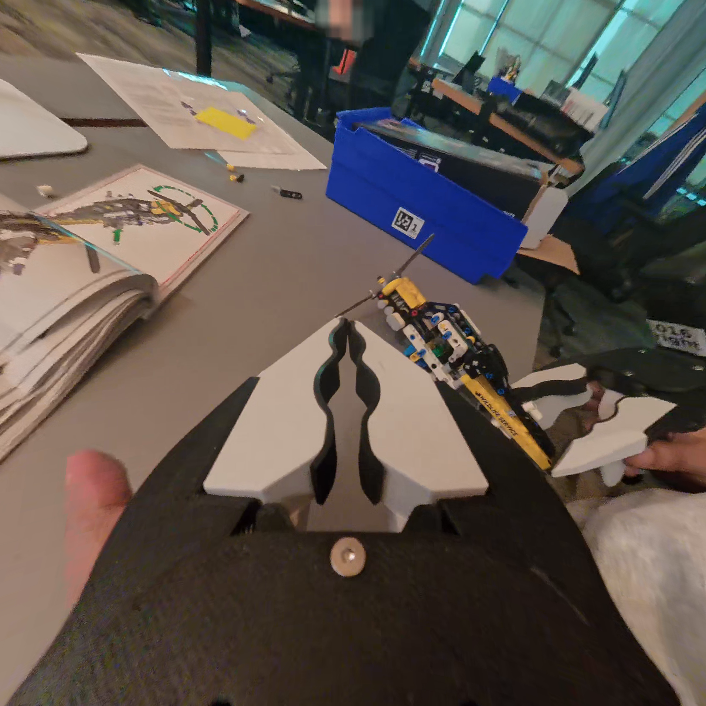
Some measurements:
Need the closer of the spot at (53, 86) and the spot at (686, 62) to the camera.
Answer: The spot at (53, 86)
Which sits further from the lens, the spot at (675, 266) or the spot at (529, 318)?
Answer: The spot at (529, 318)
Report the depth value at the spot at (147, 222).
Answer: ~0.281 m
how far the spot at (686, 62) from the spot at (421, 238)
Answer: ~6.889 m
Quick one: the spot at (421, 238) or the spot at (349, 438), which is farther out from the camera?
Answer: The spot at (421, 238)
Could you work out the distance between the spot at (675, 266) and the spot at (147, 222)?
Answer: ~0.435 m
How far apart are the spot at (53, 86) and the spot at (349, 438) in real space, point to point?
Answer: ~0.559 m
